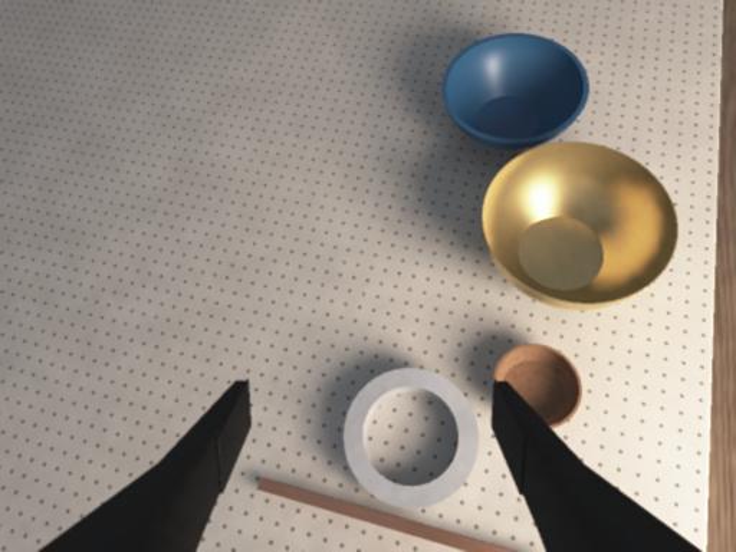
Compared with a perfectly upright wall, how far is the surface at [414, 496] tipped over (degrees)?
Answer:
90°.
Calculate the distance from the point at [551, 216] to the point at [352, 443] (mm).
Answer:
278 millimetres.
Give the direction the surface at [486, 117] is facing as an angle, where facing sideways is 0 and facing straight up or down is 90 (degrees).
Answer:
89°.
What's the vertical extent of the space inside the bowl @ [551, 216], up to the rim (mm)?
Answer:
63 millimetres.
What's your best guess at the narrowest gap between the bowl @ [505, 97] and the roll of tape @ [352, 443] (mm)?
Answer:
219 millimetres.
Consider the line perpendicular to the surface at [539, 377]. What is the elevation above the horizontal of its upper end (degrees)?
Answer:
90°.
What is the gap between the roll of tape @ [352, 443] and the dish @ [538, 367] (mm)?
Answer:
21 millimetres.
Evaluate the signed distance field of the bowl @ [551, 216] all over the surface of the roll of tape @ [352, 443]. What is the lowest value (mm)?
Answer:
93 millimetres.
